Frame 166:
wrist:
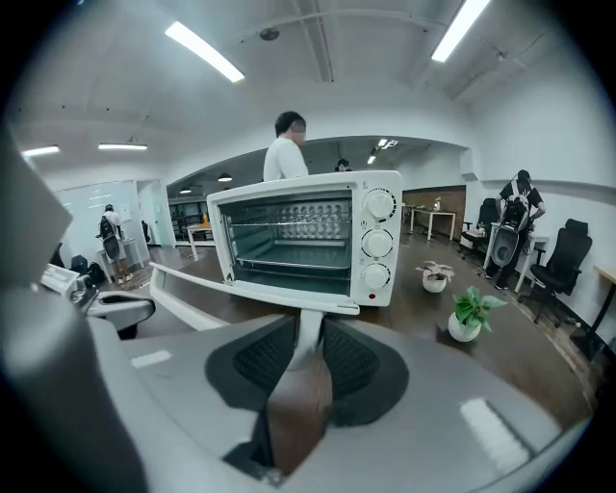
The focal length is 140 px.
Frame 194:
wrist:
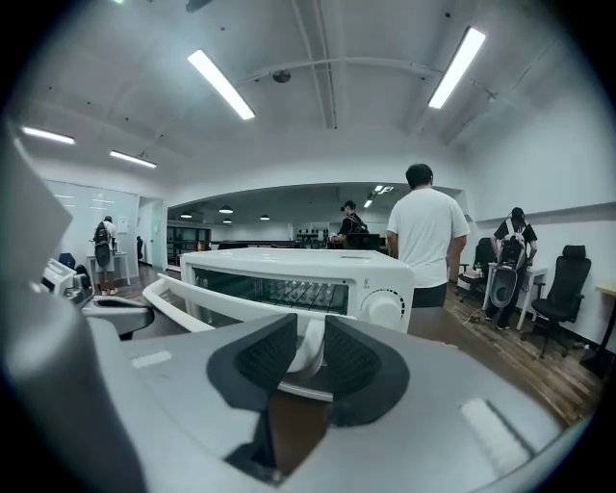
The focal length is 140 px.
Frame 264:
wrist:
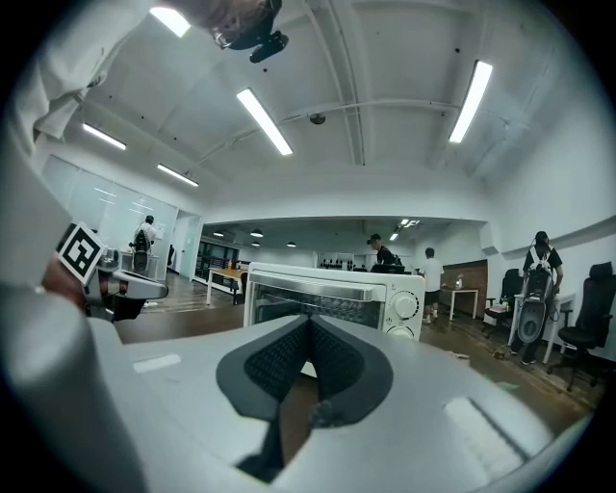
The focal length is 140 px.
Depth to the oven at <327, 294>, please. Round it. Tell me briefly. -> I'd estimate 26 centimeters.
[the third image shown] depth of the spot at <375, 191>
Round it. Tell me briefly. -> 268 centimeters, roughly.
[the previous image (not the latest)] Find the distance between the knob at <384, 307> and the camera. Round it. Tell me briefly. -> It's roughly 15 centimeters from the lens.
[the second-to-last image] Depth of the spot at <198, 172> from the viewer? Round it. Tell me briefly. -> About 311 centimeters.
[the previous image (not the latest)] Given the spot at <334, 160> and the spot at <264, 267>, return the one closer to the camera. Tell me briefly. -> The spot at <264, 267> is closest.
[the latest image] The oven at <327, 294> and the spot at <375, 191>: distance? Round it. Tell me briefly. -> About 297 centimeters.
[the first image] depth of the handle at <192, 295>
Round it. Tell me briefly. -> 35 centimeters from the camera.
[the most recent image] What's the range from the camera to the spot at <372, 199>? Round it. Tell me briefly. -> About 270 centimeters.
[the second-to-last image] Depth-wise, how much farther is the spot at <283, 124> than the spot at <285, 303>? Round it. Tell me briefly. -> About 202 centimeters.
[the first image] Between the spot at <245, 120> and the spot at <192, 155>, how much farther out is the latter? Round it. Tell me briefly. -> Around 51 centimeters, I think.
